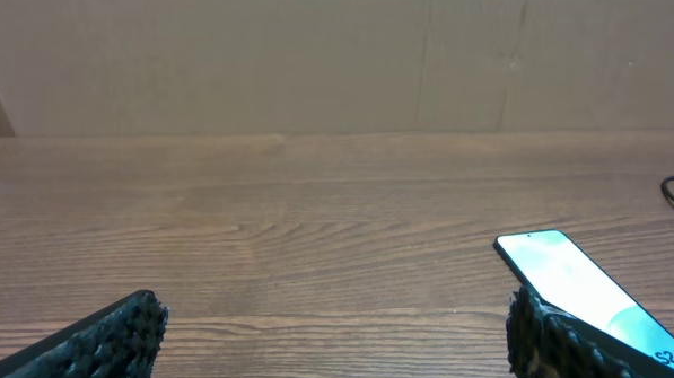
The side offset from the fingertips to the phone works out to 0.193 m right.
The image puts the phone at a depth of 0.336 m.
